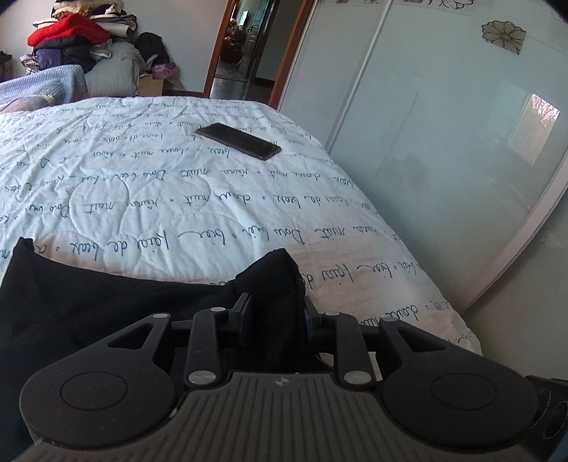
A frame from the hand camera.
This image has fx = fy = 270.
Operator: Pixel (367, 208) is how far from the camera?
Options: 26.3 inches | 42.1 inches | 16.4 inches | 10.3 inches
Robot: 16.4 inches
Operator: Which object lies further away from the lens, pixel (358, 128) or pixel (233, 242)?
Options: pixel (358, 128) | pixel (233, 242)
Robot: pixel (358, 128)
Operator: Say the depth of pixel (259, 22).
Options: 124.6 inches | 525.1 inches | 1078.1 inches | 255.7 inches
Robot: 124.6 inches
